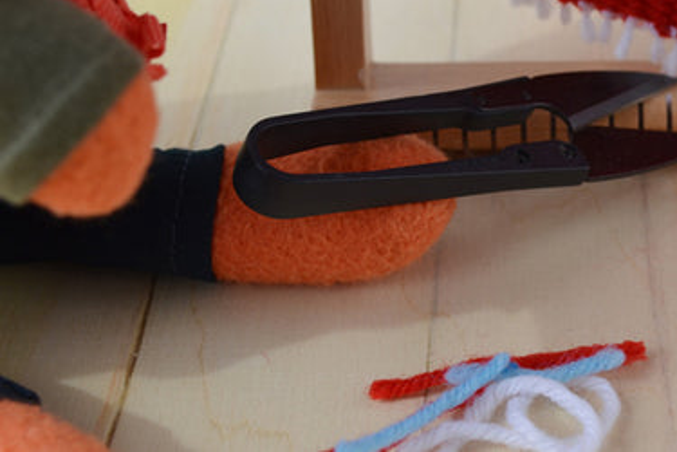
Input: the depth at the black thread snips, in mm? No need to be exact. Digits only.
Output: 338
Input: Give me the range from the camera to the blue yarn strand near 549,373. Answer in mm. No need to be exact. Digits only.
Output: 328
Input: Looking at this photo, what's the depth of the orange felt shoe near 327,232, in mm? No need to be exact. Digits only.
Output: 343
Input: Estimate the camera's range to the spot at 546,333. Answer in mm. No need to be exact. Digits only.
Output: 342
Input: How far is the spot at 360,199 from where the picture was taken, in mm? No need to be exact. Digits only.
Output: 336
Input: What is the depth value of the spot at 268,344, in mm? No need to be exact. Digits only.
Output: 341
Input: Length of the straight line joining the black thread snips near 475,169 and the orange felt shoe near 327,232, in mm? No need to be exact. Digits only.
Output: 34
